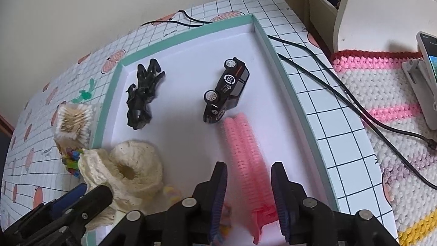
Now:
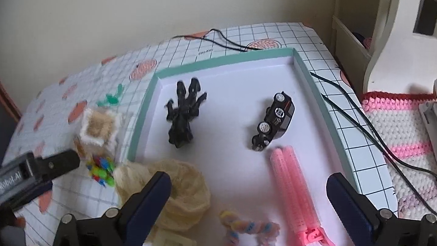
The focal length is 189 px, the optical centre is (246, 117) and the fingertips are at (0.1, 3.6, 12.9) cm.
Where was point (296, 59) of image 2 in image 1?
[255, 26]
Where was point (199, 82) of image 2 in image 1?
[158, 63]
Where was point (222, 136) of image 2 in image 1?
[178, 112]
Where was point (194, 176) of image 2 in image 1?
[148, 156]
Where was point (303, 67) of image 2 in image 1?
[262, 31]
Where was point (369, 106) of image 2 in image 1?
[341, 66]
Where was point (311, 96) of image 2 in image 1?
[271, 60]
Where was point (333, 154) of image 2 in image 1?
[296, 120]
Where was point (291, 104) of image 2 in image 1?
[244, 69]
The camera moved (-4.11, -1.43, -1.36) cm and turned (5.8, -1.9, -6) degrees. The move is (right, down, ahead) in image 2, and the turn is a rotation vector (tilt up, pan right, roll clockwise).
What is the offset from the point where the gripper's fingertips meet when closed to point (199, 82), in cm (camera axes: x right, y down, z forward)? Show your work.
In image 1: (158, 63)
Lens distortion: too large to triangulate
Estimated depth ~ 26.0 cm
Right of the camera ~ -6.7 cm
Down from the camera ~ -5.0 cm
From the fingertips = (right, down, depth) - fingertips = (-6.7, -5.0, 26.0) - (0.1, 3.6, 12.9) = (-6.8, -8.6, 13.1) cm
Is that point where the fingertips would close? no
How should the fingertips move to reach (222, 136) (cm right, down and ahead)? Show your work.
In image 1: (178, 112)
Lens distortion: too large to triangulate
Estimated depth ~ 20.8 cm
Right of the camera = (x - centre x) * depth / focal length = (222 - 246) * 20.8 / 189 = -2.6 cm
Down from the camera = (y - centre y) * depth / focal length = (136 - 117) * 20.8 / 189 = 2.1 cm
From the fingertips = (right, down, depth) - fingertips = (-2.6, 2.1, 20.8) - (0.1, 3.6, 12.9) = (-2.7, -1.5, 7.9) cm
Is that point where the fingertips would close? no
